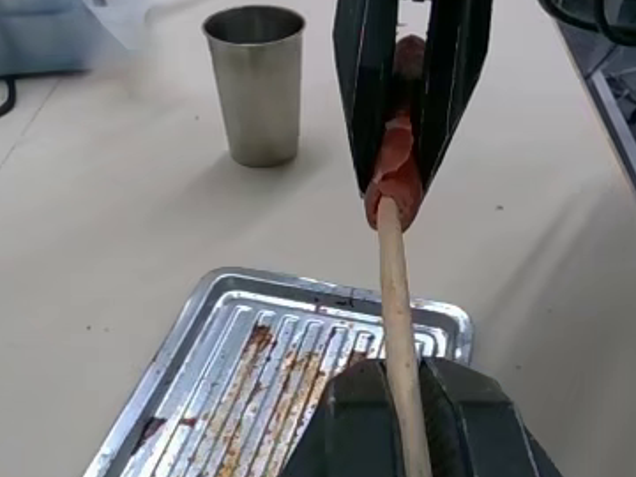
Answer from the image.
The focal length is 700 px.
How long is the grey metal cup, as best you can tell? Tell me briefly. Answer: The overall length of the grey metal cup works out to 9.8 cm.
Please work out how wide the grey metal cup is. Tell me briefly. Answer: The true width of the grey metal cup is 5.0 cm.
